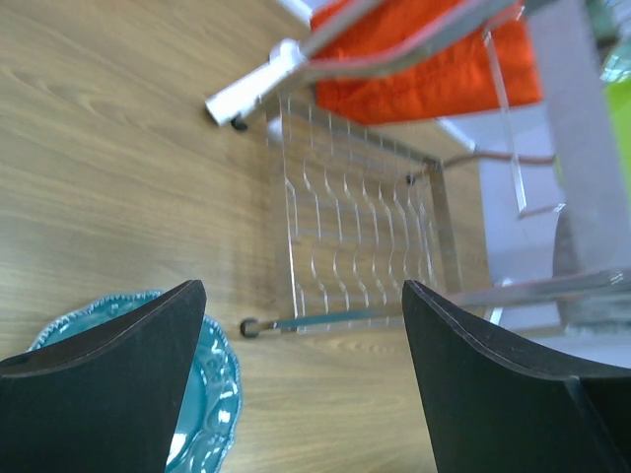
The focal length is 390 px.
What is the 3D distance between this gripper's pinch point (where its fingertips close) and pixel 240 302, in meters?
0.316

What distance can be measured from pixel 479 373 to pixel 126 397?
80 mm

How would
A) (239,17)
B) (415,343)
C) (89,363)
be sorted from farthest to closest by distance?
(239,17), (415,343), (89,363)

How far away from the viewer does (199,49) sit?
48.5 cm

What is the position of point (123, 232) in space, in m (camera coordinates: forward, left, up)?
(0.379, 0.192, 0.009)

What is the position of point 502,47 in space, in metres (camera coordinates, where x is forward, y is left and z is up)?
(0.409, -0.197, 0.207)

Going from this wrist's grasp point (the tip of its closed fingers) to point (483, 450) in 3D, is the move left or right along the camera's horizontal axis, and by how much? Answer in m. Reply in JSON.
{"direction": "right", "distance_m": 0.041}

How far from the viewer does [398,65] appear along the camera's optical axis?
0.310 meters

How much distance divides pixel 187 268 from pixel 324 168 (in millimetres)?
270

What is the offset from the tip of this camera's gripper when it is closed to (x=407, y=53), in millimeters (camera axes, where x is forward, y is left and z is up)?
(149, -76, 165)

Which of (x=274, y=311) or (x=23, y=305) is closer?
(x=23, y=305)

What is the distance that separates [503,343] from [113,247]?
1.217 feet

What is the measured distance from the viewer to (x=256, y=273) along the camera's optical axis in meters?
0.472

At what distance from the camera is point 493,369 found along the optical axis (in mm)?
74

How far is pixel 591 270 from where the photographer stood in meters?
0.207

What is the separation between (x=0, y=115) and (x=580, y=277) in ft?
1.486

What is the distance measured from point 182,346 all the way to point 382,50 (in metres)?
0.472

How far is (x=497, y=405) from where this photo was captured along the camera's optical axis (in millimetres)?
72

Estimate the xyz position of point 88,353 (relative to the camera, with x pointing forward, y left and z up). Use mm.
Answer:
(80, 48, -24)

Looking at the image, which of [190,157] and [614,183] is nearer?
[614,183]

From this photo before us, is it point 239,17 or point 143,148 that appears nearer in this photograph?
point 143,148

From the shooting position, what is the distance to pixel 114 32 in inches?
16.34

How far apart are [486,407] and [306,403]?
0.440 m

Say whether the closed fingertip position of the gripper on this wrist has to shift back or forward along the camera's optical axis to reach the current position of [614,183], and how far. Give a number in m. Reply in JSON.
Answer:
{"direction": "forward", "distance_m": 0.057}

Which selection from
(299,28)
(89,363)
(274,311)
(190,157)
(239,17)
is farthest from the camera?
(299,28)

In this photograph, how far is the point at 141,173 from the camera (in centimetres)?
40.3

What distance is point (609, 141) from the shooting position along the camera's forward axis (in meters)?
0.209
